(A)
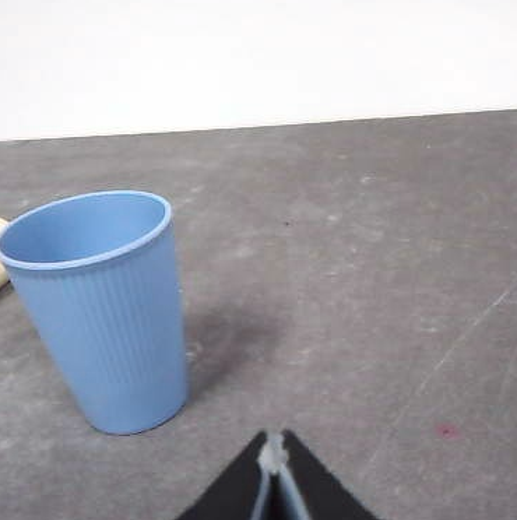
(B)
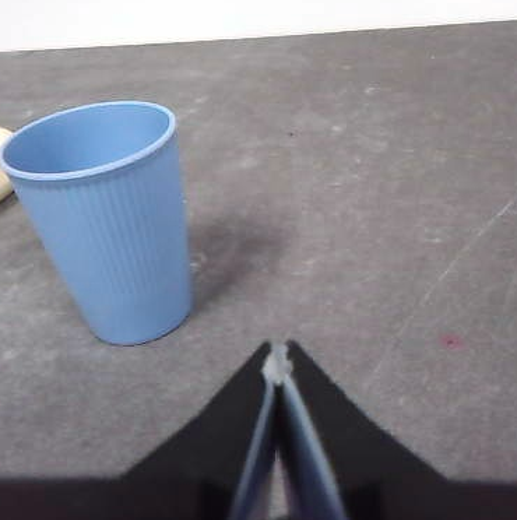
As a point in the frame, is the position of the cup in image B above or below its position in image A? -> Above
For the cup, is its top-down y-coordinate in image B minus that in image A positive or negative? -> Negative
